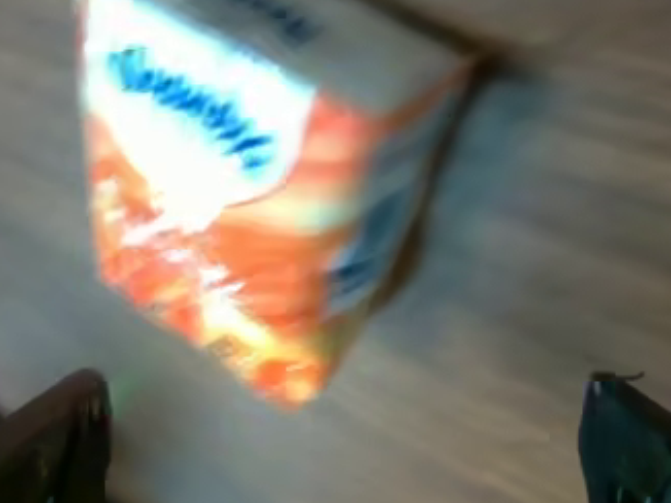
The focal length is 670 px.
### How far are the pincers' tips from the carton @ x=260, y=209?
1.2 inches

